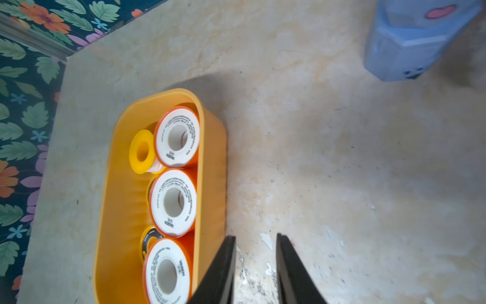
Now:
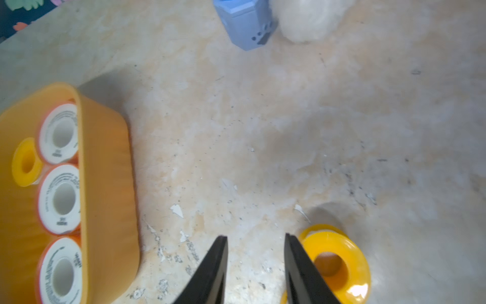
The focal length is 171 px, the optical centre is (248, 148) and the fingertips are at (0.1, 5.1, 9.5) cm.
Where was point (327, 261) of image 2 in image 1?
out of view
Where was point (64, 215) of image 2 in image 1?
[171, 217]
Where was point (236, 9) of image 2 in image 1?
[412, 42]
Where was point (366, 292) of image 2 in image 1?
out of view
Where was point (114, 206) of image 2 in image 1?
[215, 224]
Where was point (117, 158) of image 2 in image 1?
[219, 171]
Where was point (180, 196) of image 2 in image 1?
[272, 226]
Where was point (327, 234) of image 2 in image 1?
out of view
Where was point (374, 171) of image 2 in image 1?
out of view
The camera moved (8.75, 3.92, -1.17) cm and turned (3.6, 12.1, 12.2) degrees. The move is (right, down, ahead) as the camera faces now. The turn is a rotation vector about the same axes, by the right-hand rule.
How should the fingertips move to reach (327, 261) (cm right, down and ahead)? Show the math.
Same point in image 1: out of view, so can't triangulate
Depth by eye ≈ 15.9 cm
Right of the camera ≈ 7.3 cm
Down from the camera ≈ 9.8 cm
From the fingertips = (right, down, depth) − fingertips = (7.3, 9.8, 15.9) − (0.1, 5.1, 9.5) = (7.2, 4.7, 6.4) cm
Would the fingertips close on that exact spot? no
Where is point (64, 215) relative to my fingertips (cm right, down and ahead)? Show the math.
Same point in image 1: (171, 217)
Lens distortion: small
Without the rotation = (171, 217) rotated by (-3.6, -12.1, -12.2) degrees = (140, 261)
Shift in x = 140 − 64 = 76 px
Pixels from centre = 140 − 248 = -108 px
Depth = (focal length × move right − pixels from centre × move ahead) / shift = (171 × 8.75 − (-108) × (-1.17)) / 76 = (1496.25 − 126.36) / 76 = 1369.89 / 76 = 18.0 cm
Right of the camera ≈ -19.6 cm
Down from the camera ≈ 6.6 cm
From the fingertips = (right, down, depth) − fingertips = (-19.6, 6.6, 18.0) − (0.1, 5.1, 9.5) = (-19.7, 1.5, 8.5) cm
Would the fingertips close on that exact spot? no
